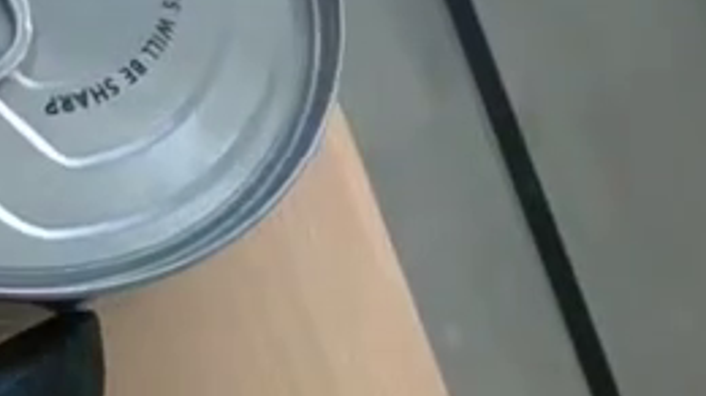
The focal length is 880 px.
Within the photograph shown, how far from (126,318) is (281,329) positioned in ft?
0.083

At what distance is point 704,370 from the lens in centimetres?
179.2

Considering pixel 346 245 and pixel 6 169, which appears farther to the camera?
pixel 346 245

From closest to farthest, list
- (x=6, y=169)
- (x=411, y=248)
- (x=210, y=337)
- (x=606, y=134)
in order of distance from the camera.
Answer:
(x=6, y=169), (x=210, y=337), (x=411, y=248), (x=606, y=134)

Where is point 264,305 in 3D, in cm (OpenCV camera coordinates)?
(-1.4, 1.7, 14.3)

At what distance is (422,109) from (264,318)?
1.419 meters

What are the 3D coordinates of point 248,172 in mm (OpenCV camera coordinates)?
(-12, -3, 105)

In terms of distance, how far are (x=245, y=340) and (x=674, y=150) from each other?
193.1 cm

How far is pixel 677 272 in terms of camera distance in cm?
182.0

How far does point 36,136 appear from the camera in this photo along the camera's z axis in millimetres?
96

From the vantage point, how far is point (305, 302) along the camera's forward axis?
5.78 inches

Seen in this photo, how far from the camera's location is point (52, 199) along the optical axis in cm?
9.4

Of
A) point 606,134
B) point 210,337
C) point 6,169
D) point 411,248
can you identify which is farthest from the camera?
point 606,134

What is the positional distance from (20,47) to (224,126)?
2.4 cm

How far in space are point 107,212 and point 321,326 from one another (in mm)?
58

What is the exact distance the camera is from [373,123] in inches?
57.85

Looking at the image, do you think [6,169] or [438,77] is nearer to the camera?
[6,169]

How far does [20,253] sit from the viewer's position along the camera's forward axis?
9.1cm

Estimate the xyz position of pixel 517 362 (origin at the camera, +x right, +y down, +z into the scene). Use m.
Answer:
(0.280, 0.280, 1.499)

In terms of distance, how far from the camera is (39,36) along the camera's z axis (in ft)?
0.328

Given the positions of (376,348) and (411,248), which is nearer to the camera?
(376,348)

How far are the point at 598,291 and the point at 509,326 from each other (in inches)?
10.19

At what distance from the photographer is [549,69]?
69.54 inches
